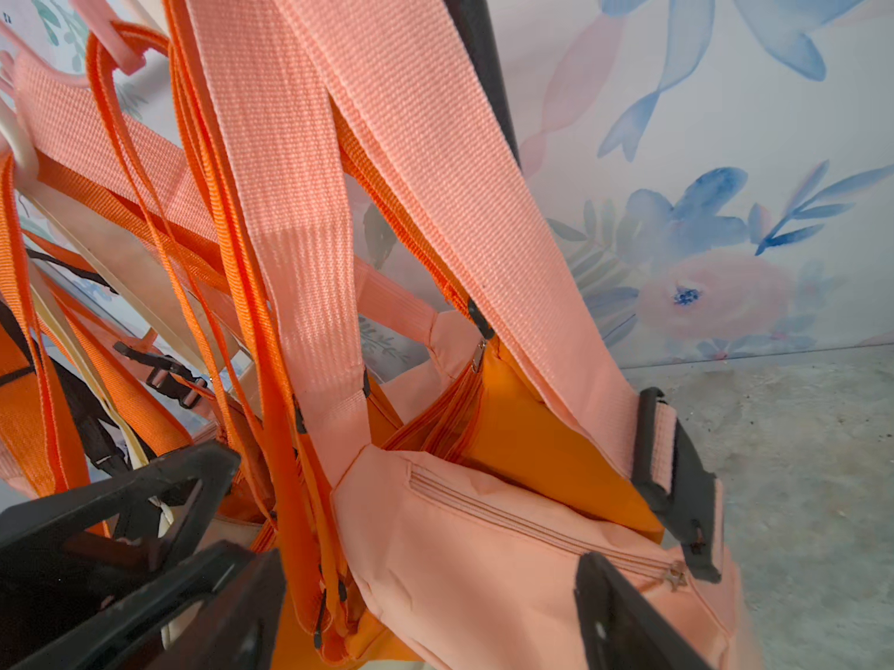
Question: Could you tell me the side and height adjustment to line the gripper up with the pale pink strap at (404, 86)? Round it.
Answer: That's 0 inches left and 4 inches up.

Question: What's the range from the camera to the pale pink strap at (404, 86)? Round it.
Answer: Close to 4 inches.

